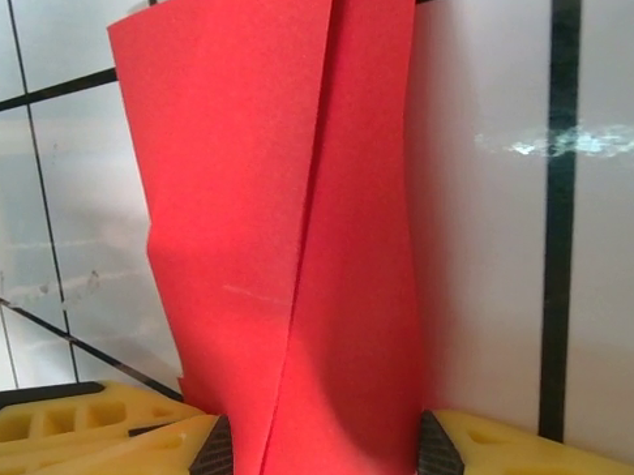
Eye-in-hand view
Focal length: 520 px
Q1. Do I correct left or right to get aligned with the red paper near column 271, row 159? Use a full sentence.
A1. From the hand's current position, the red paper near column 271, row 159 is to the left.

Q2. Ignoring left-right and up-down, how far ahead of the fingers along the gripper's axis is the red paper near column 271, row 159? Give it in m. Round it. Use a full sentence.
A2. In the gripper's forward direction, the gap from the tips to the red paper near column 271, row 159 measures 0.03m.

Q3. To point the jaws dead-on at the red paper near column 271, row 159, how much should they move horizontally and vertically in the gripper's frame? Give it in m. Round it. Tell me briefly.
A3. Shift 0.01m left and 0.04m up.

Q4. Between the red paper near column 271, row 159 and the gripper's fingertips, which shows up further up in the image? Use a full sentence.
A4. The red paper near column 271, row 159 is further up in the image.

